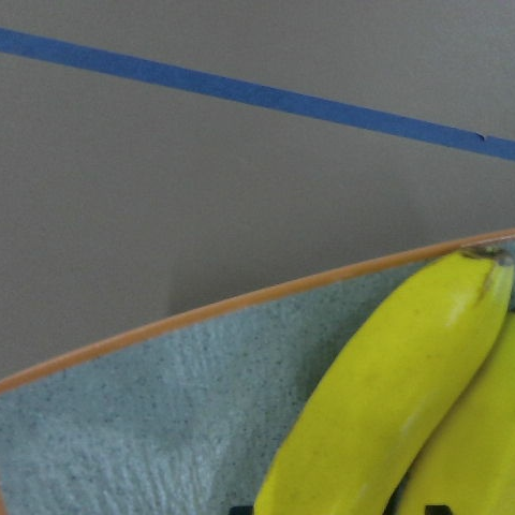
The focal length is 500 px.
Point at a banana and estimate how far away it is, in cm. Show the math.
Position in the image: (388, 386)
Opposite edges: (338, 355), (438, 422)
Size in pixels = √((438 - 338)² + (422 - 355)²) = 120 px
Actual size ≈ 3.7 cm
Depth = focal length × actual size / size in pixels = 500 × 3.7 / 120 = 15.4 cm
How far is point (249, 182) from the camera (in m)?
0.23
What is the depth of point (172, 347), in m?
0.16
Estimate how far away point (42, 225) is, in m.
0.21
